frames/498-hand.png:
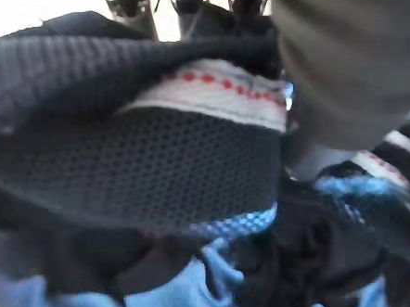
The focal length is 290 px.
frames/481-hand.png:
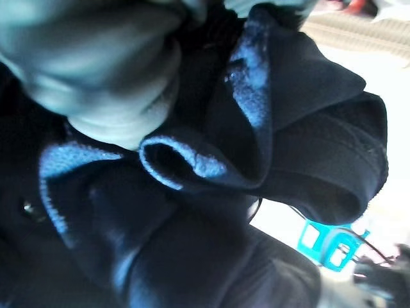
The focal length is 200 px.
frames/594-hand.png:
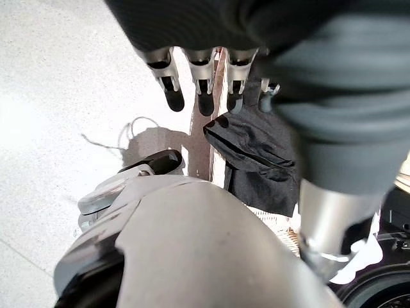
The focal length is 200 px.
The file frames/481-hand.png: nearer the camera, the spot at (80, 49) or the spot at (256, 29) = spot at (80, 49)
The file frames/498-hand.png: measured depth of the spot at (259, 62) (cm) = 8.8
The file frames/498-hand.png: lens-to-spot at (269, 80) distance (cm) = 8.5
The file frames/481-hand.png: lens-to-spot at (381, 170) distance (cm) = 8.4
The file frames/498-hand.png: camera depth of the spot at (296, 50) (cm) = 6.4
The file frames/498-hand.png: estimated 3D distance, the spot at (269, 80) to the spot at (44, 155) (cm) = 7.0
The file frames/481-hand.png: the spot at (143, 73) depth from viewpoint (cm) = 6.4
